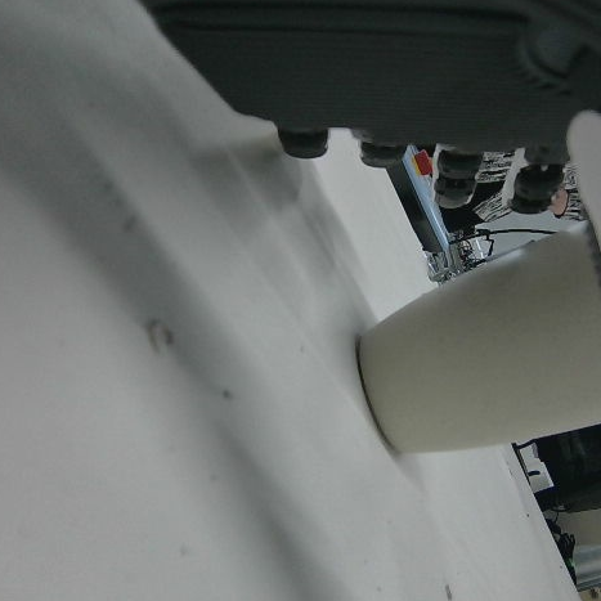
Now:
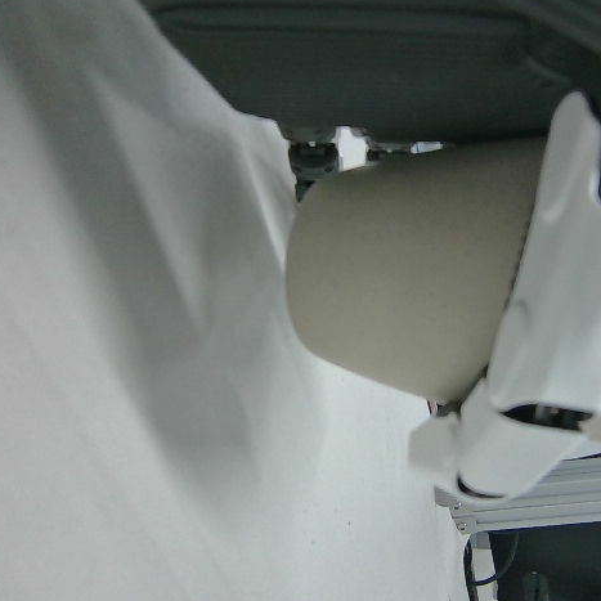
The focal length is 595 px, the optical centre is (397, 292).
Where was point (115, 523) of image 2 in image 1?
[365, 440]
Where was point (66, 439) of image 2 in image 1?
[341, 406]
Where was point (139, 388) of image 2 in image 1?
[348, 372]
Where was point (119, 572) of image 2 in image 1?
[374, 463]
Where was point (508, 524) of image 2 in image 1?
hidden
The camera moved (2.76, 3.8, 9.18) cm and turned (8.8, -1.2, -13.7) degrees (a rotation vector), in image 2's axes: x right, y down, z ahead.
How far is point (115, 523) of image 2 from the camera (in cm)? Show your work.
Match in image 1: (365, 440)
Lens distortion: small
With the camera's turn undone = (365, 440) rotated by (-8.8, 1.2, 13.7) degrees = (329, 529)
Parallax in x = 329 - 115 = 214 px
Pixels from centre = 329 - 397 = -68 px
Depth = (focal length * move right - pixels from centre * move ahead) / parallax = (595 * 2.76 - (-68) * 9.18) / 214 = (1642.2 - (-624.24)) / 214 = 2266.44 / 214 = 10.6 cm
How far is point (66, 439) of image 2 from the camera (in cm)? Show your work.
Match in image 1: (341, 406)
Lens distortion: small
With the camera's turn undone = (341, 406) rotated by (-8.8, 1.2, 13.7) degrees = (314, 487)
Parallax in x = 314 - 66 = 248 px
Pixels from centre = 314 - 397 = -83 px
Depth = (focal length * move right - pixels from centre * move ahead) / parallax = (595 * 2.76 - (-83) * 9.18) / 248 = (1642.2 - (-761.94)) / 248 = 2404.14 / 248 = 9.7 cm
